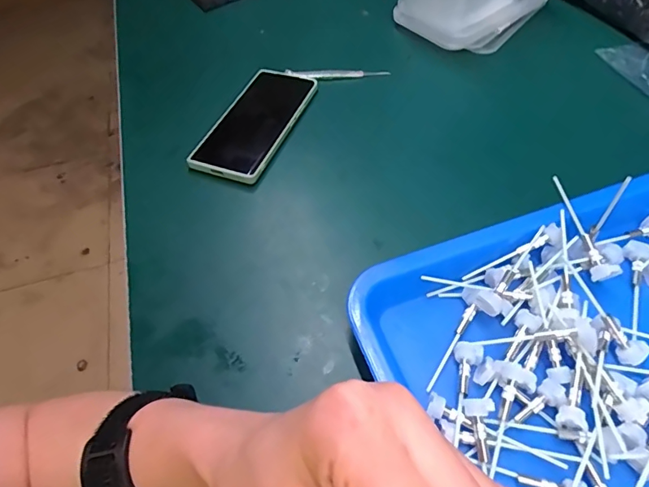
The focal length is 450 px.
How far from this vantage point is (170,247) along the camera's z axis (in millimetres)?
380

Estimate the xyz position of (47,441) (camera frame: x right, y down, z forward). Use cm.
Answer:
(-15.3, 10.9, 24.8)

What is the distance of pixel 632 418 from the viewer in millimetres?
274

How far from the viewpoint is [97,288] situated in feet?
3.35

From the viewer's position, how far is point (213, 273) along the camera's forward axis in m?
0.36

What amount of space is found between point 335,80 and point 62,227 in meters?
0.84

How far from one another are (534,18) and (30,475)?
25.75 inches

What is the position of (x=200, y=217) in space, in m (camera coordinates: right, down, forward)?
(-0.111, -0.024, 0.395)

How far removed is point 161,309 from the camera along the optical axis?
13.54 inches

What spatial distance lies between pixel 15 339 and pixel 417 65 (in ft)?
3.41

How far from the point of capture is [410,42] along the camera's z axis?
1.762ft

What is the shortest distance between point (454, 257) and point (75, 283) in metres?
0.95

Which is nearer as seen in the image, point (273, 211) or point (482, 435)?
point (482, 435)

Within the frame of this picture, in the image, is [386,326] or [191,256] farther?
[191,256]

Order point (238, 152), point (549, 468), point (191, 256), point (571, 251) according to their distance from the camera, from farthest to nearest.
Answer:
point (238, 152) → point (191, 256) → point (571, 251) → point (549, 468)

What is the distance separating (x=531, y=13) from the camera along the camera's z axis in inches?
21.55

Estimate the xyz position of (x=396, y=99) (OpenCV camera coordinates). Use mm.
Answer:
(79, -160, 493)

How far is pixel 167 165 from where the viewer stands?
1.373ft

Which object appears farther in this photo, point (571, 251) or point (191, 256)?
point (191, 256)

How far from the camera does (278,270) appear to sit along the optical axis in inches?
14.42

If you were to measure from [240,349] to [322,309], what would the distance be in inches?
2.66

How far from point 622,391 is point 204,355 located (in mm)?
273

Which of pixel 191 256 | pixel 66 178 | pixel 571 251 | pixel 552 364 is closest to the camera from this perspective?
pixel 552 364
